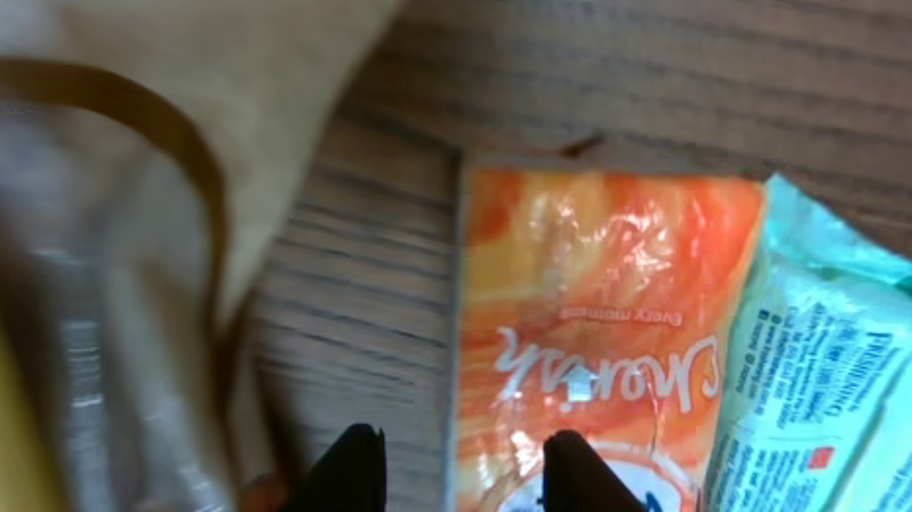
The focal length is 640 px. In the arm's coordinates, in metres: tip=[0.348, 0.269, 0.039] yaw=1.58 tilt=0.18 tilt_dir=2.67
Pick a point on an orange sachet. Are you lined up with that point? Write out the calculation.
Orange sachet: at (605, 348)
Going straight down, the gripper lands at: (460, 385)
Error right in the picture ≈ 0.026 m
Error up in the picture ≈ 0.007 m
Picture right, in the arm's axes = (cos(yaw), sin(yaw)) = (cos(1.58), sin(1.58)) = (-0.009, 1.000)
Picture up, in the arm's axes = (-sin(yaw), cos(yaw)) = (-1.000, -0.009)
Move = error right · picture right + error up · picture up = 0.026 · (-0.009, 1.000) + 0.007 · (-1.000, -0.009) = (-0.007, 0.026) m
Goal = tip + move = (0.348, 0.269) + (-0.007, 0.026) = (0.341, 0.295) m
Distance to move = √((-0.007)² + 0.026²) = 0.027 m
Lined up (within 0.02 m)? 0.027 ≥ 0.02, so no
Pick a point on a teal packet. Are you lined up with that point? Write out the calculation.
Teal packet: at (911, 407)
Going straight down, the gripper lands at: (460, 385)
Error right in the picture ≈ 0.083 m
Error up in the picture ≈ -0.004 m
Picture right, in the arm's axes = (cos(yaw), sin(yaw)) = (cos(1.58), sin(1.58)) = (-0.009, 1.000)
Picture up, in the arm's axes = (-sin(yaw), cos(yaw)) = (-1.000, -0.009)
Move = error right · picture right + error up · picture up = 0.083 · (-0.009, 1.000) + (-0.004) · (-1.000, -0.009) = (0.003, 0.083) m
Goal = tip + move = (0.348, 0.269) + (0.003, 0.083) = (0.351, 0.352) m
Distance to move = √(0.003² + 0.083²) = 0.083 m
Lined up (within 0.02 m)? 0.083 ≥ 0.02, so no
